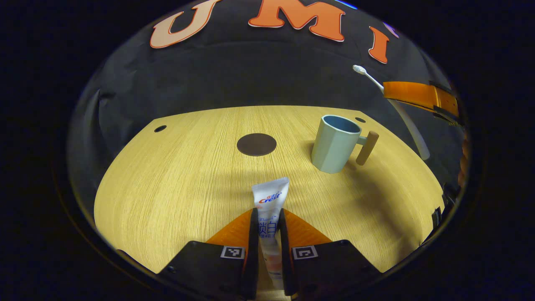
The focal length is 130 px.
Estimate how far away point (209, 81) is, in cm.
33.4
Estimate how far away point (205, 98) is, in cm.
38.2
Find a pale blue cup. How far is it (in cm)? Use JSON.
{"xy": [334, 144], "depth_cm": 20.8}
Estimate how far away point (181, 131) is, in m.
0.353
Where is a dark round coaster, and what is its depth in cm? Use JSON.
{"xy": [256, 144], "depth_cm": 30.8}
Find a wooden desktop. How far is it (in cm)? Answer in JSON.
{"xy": [176, 184], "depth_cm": 21.2}
